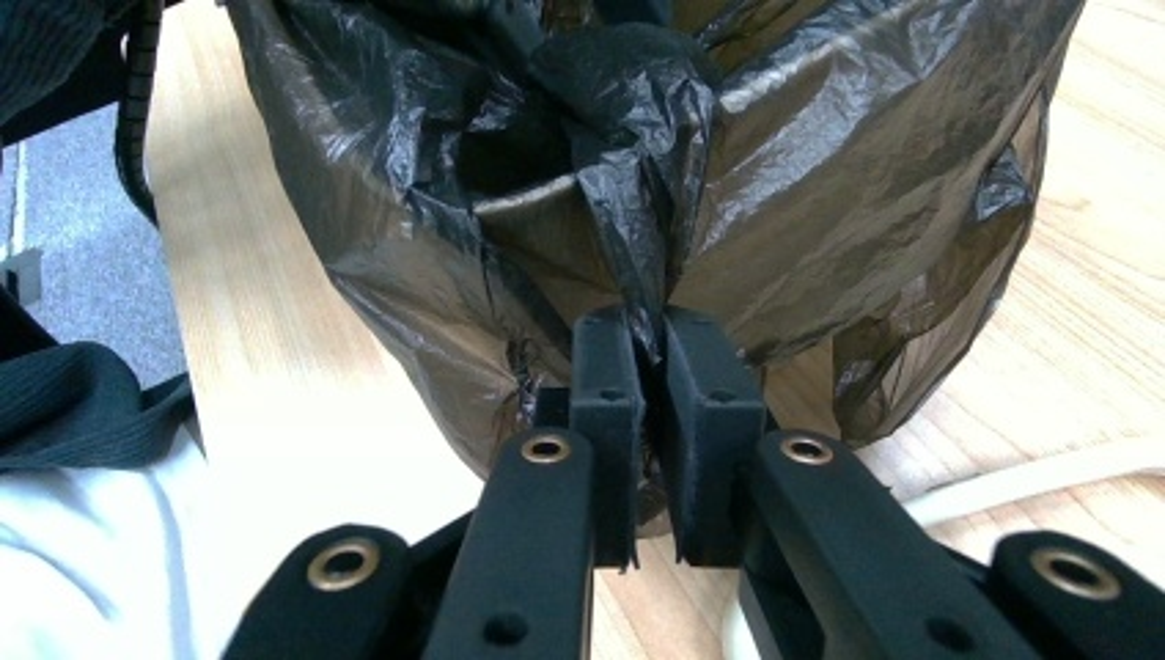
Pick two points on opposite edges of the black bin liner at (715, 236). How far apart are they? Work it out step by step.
True size ≈ 16.0 cm
Edges: (311, 236), (1023, 236)
Apparent size = 1023 − 311 = 712 px
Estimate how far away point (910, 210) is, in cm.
11.0
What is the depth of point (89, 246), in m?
1.244
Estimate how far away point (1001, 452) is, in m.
0.195
